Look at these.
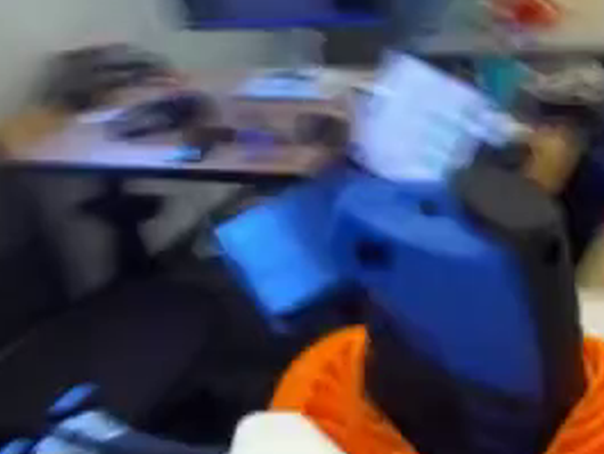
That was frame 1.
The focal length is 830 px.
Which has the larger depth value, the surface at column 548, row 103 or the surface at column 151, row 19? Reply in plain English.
I'd go with the surface at column 151, row 19.

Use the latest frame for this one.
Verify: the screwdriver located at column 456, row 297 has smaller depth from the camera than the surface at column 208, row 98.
yes

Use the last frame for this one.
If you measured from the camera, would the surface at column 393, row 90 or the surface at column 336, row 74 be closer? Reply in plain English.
The surface at column 393, row 90 sits closer.

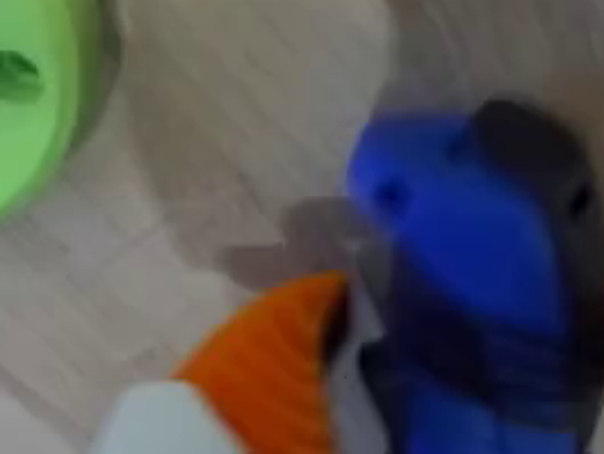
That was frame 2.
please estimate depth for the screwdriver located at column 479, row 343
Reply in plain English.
The screwdriver located at column 479, row 343 sits about 0.6 ft away.

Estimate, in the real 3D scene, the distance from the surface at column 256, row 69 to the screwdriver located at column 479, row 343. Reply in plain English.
Roughly 0.2 ft.

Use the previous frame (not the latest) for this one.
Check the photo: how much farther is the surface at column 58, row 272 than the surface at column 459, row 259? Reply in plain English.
Looks like 6.8 ft.

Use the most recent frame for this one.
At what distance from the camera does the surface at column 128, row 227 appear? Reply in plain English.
Estimated at 0.6 ft.

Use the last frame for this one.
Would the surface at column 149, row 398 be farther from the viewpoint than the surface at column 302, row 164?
no

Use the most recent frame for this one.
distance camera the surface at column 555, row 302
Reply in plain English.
Estimated at 0.5 ft.

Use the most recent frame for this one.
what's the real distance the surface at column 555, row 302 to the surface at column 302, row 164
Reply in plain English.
It's about 0.2 ft.

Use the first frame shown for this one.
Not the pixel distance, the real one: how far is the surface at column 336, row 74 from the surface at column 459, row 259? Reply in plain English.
About 6.8 ft, straight-line.

